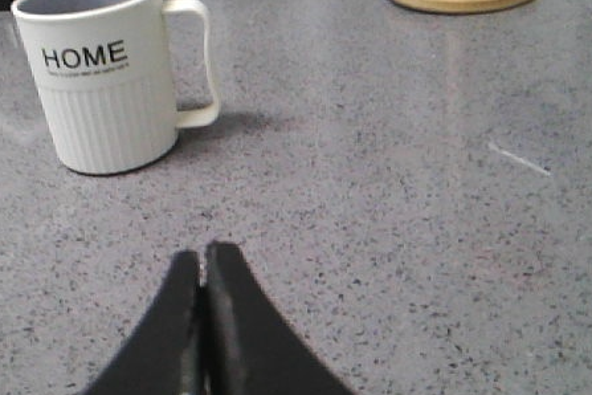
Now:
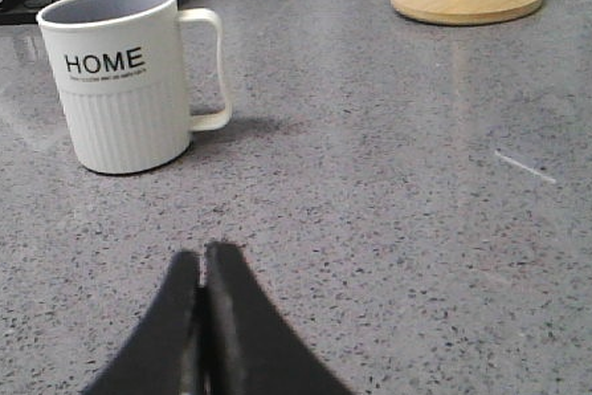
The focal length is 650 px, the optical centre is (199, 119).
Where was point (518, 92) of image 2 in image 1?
[517, 85]
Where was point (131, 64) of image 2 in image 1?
[113, 58]
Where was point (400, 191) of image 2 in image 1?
[397, 193]
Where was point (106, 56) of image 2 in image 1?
[86, 49]
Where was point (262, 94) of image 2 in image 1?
[252, 87]
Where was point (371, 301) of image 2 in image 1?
[369, 316]
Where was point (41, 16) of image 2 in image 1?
[17, 7]
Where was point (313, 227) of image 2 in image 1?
[306, 233]
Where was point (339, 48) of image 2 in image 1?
[331, 37]
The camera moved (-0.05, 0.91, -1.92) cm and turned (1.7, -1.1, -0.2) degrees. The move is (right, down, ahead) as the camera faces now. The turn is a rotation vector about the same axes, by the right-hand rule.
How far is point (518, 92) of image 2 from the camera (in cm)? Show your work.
In image 1: (517, 85)
Lens distortion: small
Without the rotation = (517, 85) rotated by (-1.7, 1.1, 0.2) degrees = (532, 105)
Parallax in x = 532 − 518 = 14 px
Pixels from centre = 532 − 199 = 333 px
Depth = (focal length × move right − pixels from centre × move ahead) / parallax = (650 × (-0.05) − 333 × (-1.92)) / 14 = (-32.5 − (-639.36)) / 14 = 606.86 / 14 = 43.3 cm
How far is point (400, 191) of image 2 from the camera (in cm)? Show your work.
In image 1: (397, 193)
Lens distortion: small
Without the rotation = (397, 193) rotated by (-1.7, 1.1, 0.2) degrees = (411, 214)
Parallax in y = 214 − 191 = 23 px
Pixels from centre = 214 − 119 = 95 px
Depth = (focal length × move down − pixels from centre × move ahead) / parallax = (650 × 0.91 − 95 × (-1.92)) / 23 = (591.5 − (-182.4)) / 23 = 773.9 / 23 = 33.6 cm
